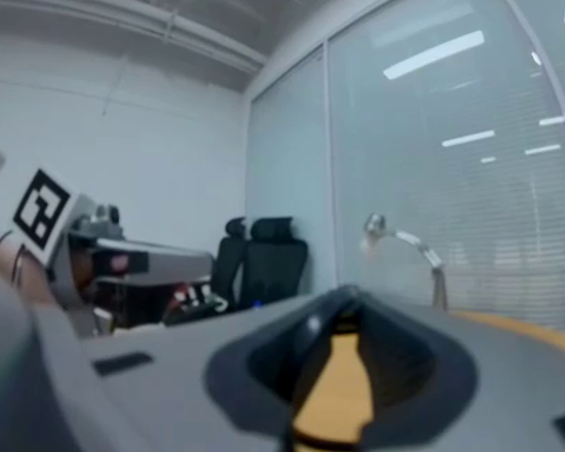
Measured from the camera, the lamp near (434, 257) is 0.4 meters away.
The spot at pixel (216, 179) appears at a camera distance of 2.0 meters.
Seen from the camera, the spot at pixel (253, 64) lies at a depth of 1.8 meters.
